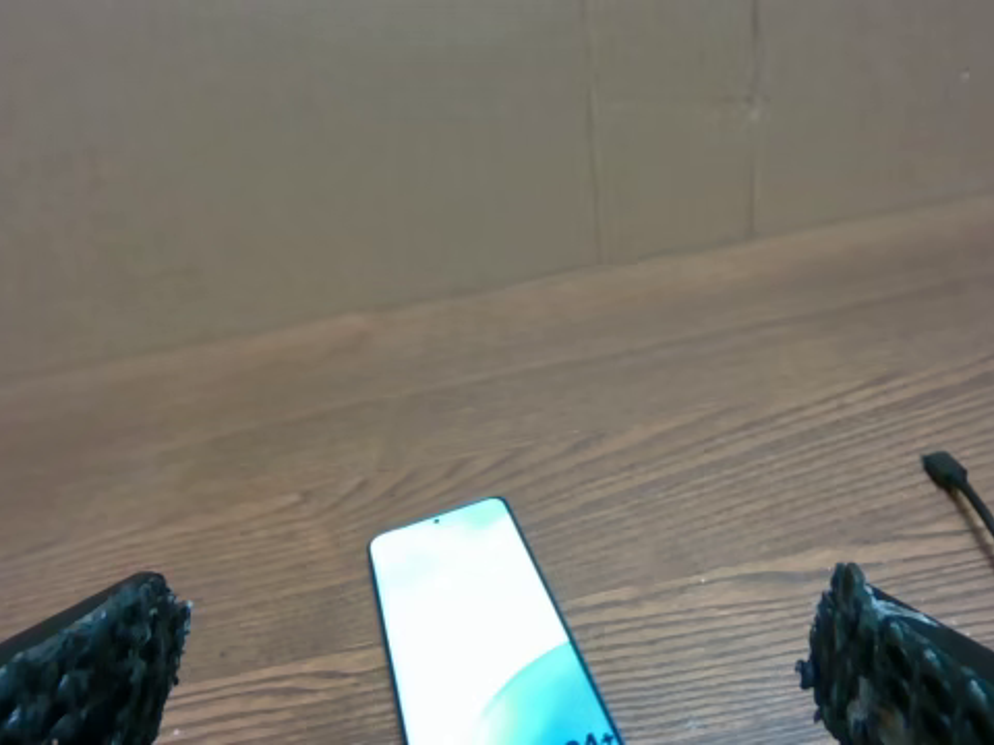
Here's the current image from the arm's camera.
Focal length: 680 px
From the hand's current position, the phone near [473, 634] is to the left.
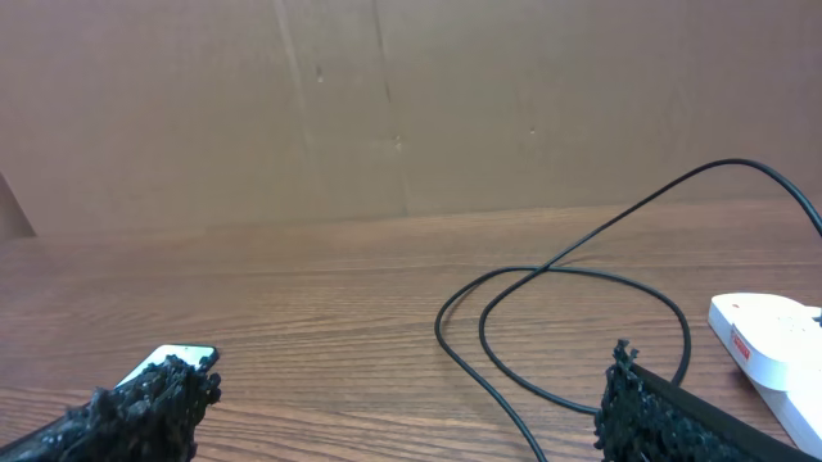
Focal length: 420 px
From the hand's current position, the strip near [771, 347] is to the right.
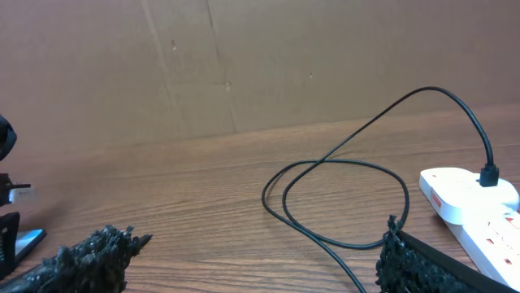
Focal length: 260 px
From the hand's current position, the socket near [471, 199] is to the right.
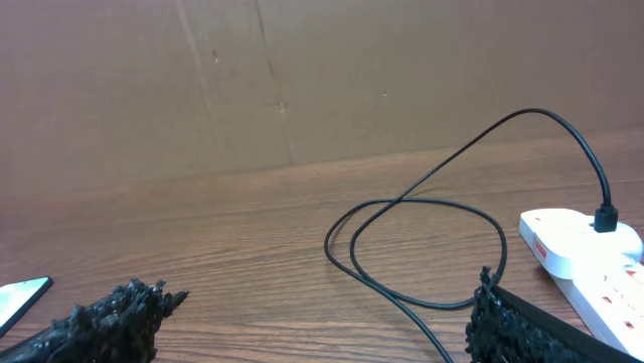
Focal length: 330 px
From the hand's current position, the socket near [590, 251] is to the right.
